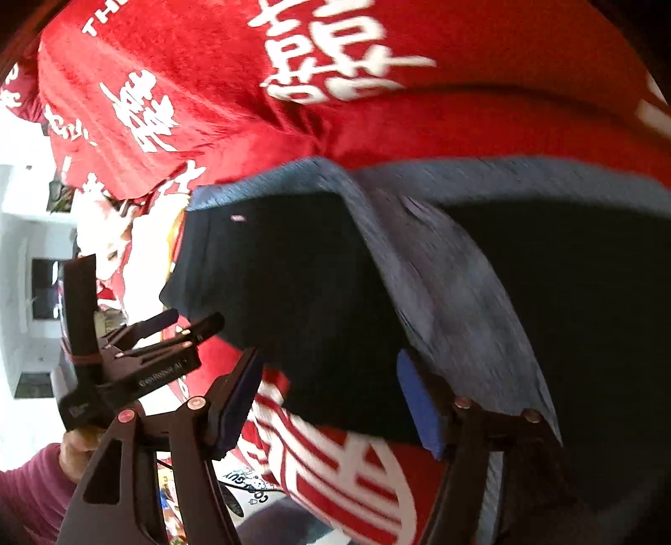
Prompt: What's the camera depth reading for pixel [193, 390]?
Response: 32.9 cm or so.

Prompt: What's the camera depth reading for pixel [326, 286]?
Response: 20.4 cm or so.

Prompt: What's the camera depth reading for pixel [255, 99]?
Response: 23.9 cm or so.

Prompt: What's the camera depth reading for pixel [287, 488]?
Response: 21.9 cm or so.

